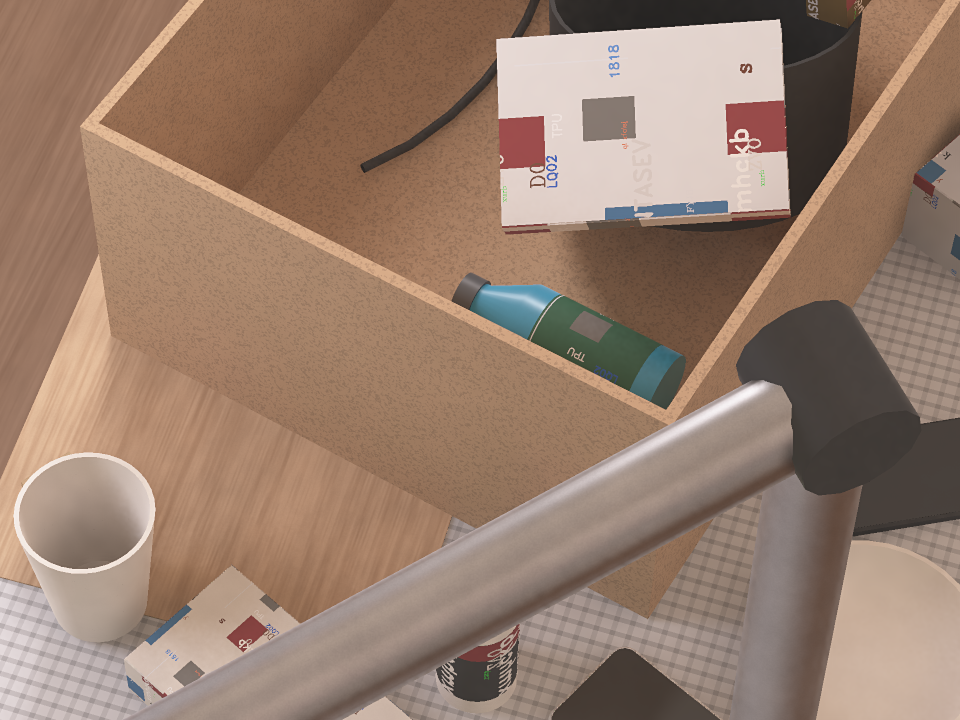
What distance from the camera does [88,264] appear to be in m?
2.96

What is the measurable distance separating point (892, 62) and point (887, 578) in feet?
1.38

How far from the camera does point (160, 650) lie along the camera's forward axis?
1.85m

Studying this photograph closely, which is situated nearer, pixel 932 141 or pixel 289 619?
pixel 289 619

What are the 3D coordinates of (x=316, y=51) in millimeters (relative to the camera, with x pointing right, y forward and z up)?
(-110, 2089, 207)

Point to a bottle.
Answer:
(578,336)

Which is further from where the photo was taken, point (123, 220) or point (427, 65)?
point (427, 65)

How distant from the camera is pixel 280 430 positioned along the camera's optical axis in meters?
1.98

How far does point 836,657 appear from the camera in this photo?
1.89m

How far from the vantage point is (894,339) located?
2029 millimetres

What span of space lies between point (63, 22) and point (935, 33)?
56.07 inches

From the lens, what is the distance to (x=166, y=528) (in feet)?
6.36

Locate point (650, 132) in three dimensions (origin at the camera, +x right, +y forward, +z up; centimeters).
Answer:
(10.3, 188.4, 13.8)

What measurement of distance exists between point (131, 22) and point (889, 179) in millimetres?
1334

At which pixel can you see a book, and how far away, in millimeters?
[642,127], 1885 millimeters

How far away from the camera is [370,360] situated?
6.089 ft

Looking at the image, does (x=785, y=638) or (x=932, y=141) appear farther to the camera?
(x=932, y=141)

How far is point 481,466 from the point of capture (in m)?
1.88

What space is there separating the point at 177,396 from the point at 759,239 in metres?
0.40
